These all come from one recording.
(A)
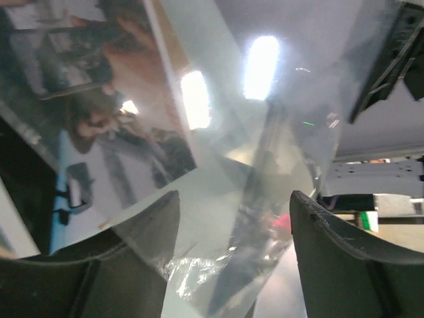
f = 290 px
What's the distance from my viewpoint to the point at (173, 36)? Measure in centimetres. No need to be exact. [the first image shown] 50 cm
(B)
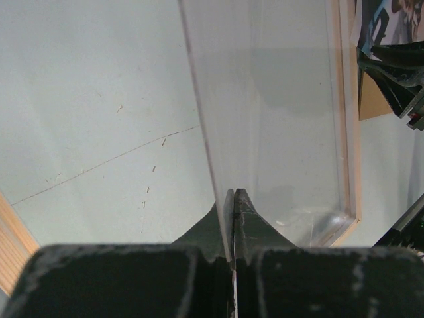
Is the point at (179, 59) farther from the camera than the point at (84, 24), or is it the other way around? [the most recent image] The point at (179, 59)
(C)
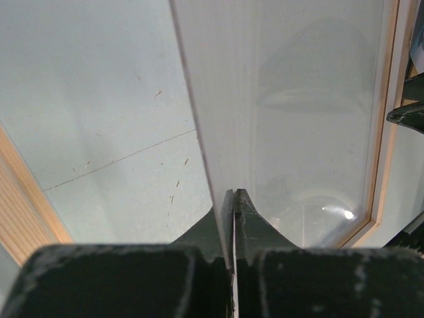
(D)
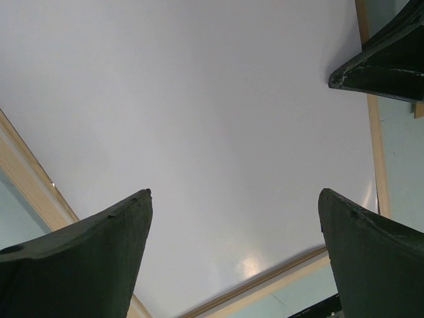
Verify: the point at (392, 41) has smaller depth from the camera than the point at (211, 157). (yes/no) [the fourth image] Yes
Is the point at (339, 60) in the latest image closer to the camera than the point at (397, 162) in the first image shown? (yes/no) Yes
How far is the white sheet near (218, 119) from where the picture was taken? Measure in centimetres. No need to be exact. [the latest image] 27 cm
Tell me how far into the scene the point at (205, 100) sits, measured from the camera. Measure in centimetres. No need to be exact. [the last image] 27 cm
